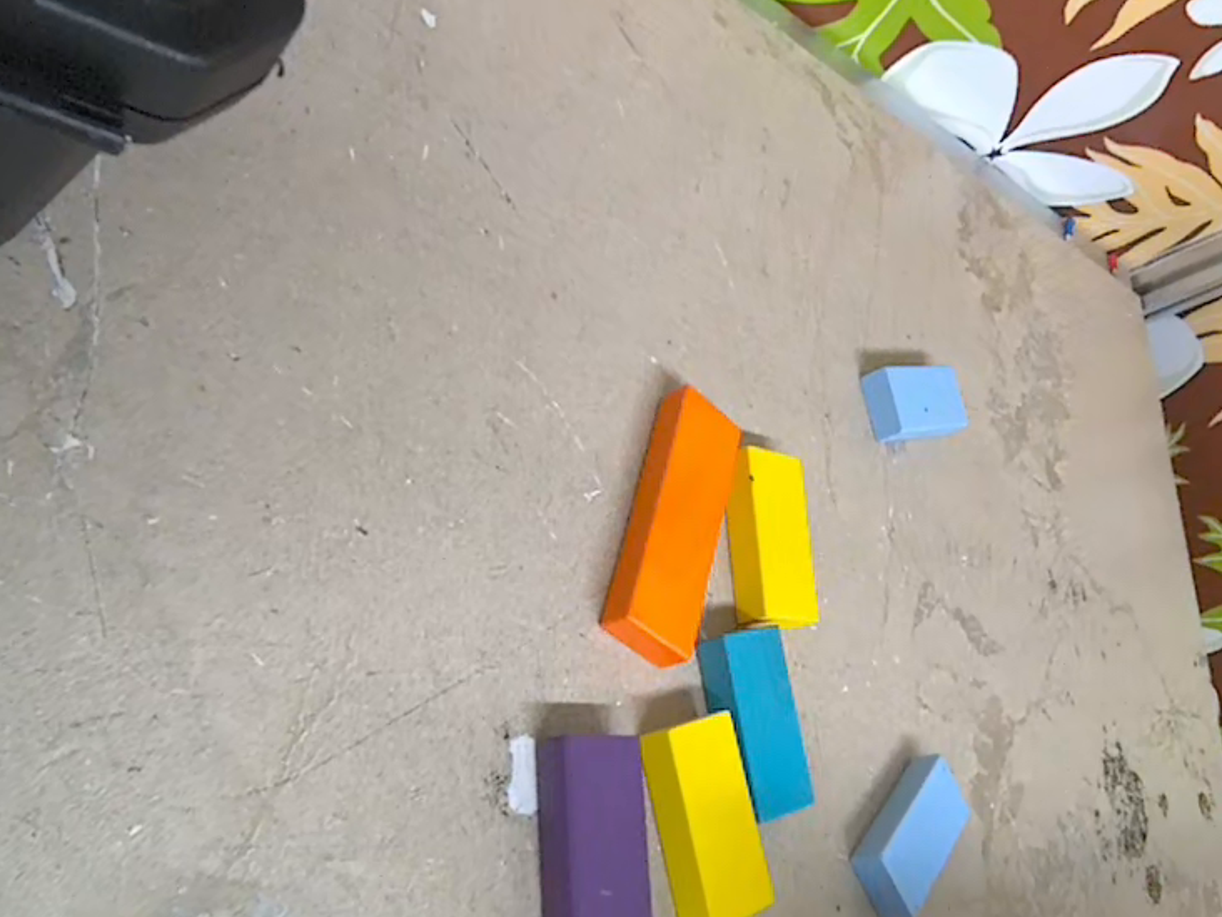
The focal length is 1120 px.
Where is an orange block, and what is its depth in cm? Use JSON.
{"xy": [665, 563], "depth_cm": 36.3}
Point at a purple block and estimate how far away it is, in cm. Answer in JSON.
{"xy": [588, 764], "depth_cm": 32.0}
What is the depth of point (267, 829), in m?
0.264
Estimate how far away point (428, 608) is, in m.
0.310
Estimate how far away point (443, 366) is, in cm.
33.3
